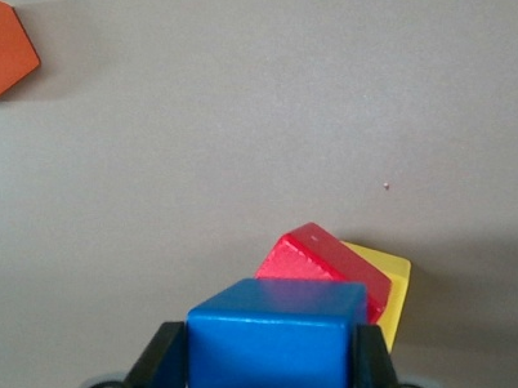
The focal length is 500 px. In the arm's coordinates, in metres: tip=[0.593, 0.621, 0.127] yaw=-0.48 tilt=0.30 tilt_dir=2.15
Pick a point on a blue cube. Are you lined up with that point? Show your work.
Blue cube: at (275, 387)
Where the gripper would land: (274, 351)
Gap right in the image ≈ 0.008 m
Gap up in the image ≈ -0.002 m
Image right, in the arm's axes = (cos(yaw), sin(yaw)) = (cos(-0.48), sin(-0.48)) = (0.887, -0.462)
Image up, in the arm's axes = (-sin(yaw), cos(yaw)) = (0.462, 0.887)
Move = gap right × image right + gap up × image up = 0.008 × (0.887, -0.462) + (-0.002) × (0.462, 0.887) = (0.006, -0.005) m
Goal = tip + move = (0.593, 0.621) + (0.006, -0.005) = (0.599, 0.616) m
Length of the move = √(0.006² + (-0.005)²) = 0.008 m
Lined up (within 0.02 m)? 0.008 < 0.02, so yes
